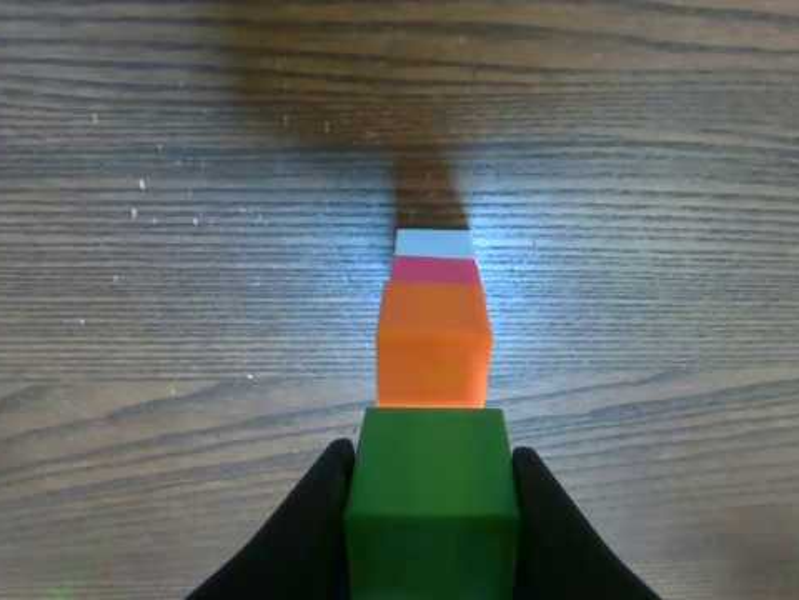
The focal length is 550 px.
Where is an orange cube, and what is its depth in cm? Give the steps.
Pixel: (435, 330)
Opposite edges: (378, 344), (490, 344)
Apparent span = 490 - 378 = 112 px
True span: about 2.6 cm
Depth = focal length * true span / apparent span = 550 * 2.6 / 112 = 12.8 cm
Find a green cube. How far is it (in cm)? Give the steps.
Pixel: (430, 514)
Opposite edges: (348, 504), (516, 504)
Apparent span = 516 - 348 = 168 px
True span: about 2.4 cm
Depth = focal length * true span / apparent span = 550 * 2.4 / 168 = 7.9 cm
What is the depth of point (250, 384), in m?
0.218
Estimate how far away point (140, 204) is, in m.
0.184
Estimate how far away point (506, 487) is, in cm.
8.3
